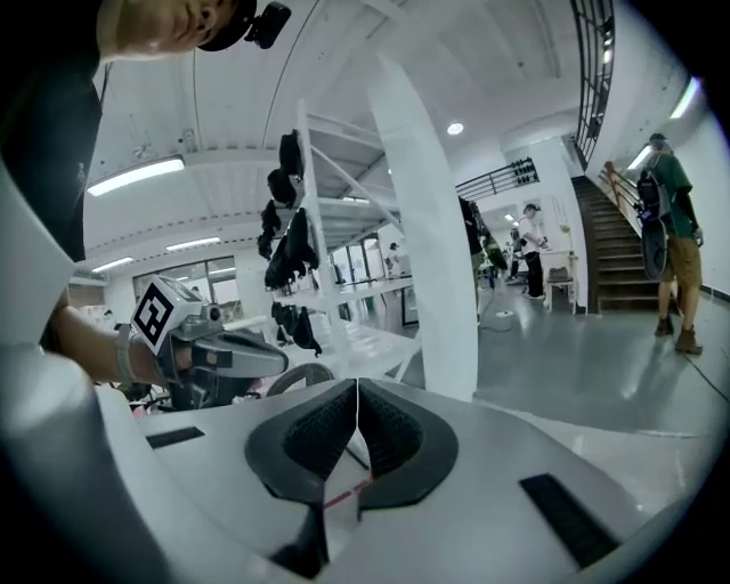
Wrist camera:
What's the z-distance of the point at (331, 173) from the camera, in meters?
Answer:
1.091
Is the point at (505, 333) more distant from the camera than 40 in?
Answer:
yes
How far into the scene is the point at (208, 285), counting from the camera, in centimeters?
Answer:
367.3
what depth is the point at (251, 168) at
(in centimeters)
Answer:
187.5
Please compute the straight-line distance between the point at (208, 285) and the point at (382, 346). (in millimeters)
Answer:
4931
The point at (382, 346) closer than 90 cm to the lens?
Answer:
no
